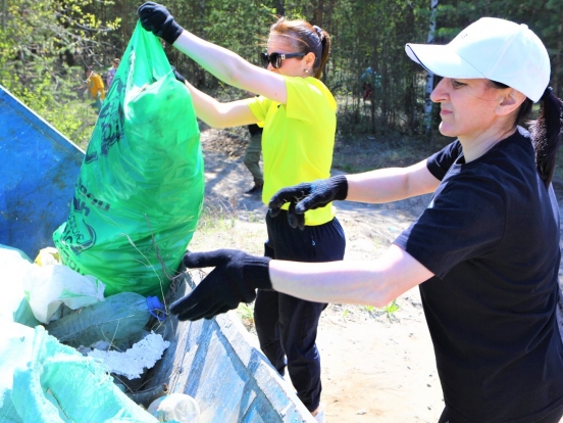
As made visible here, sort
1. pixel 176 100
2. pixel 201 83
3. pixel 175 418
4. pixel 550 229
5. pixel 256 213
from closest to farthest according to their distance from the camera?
pixel 550 229
pixel 175 418
pixel 176 100
pixel 256 213
pixel 201 83

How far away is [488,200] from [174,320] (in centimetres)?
148

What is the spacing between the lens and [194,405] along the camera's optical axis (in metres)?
2.02

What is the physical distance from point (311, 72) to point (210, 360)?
4.03 ft

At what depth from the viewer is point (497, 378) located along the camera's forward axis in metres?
1.55

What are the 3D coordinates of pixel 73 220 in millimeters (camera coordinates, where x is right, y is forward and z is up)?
(-906, 2616, -38)

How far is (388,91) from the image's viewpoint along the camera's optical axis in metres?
11.3

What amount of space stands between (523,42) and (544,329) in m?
0.72

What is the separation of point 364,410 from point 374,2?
9.55 meters

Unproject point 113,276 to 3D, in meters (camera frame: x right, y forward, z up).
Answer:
(-0.71, 2.56, -0.28)

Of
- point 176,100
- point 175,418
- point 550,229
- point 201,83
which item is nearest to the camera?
point 550,229

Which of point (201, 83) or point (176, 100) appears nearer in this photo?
point (176, 100)

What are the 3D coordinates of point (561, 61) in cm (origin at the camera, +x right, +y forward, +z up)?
(387, 854, 207)

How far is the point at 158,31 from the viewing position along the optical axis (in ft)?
7.75

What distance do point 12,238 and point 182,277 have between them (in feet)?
3.72

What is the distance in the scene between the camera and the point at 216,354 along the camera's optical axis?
6.80ft

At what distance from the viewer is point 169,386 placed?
2246mm

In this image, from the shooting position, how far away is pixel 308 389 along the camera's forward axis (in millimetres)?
2498

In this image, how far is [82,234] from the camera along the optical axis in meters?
2.54

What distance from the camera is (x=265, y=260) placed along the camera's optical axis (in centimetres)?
145

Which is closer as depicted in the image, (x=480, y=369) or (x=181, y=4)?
(x=480, y=369)

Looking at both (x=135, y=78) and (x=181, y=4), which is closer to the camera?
(x=135, y=78)

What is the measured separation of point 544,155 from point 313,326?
1.16m
